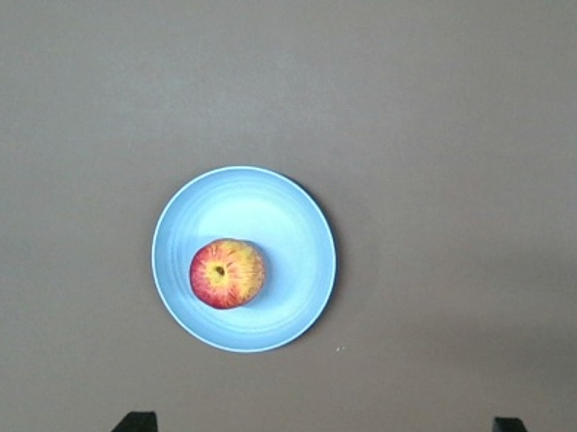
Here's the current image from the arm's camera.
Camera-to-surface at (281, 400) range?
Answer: 635 millimeters.
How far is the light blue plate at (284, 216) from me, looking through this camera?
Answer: 613 millimeters.
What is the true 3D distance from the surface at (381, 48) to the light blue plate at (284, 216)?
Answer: 204 millimeters.
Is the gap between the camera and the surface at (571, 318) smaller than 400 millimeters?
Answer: No.
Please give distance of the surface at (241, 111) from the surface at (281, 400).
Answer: 322 millimeters.
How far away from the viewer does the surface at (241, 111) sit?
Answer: 623 millimeters.
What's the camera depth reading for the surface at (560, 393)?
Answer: 568 millimeters.
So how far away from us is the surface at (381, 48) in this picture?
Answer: 587 millimeters.
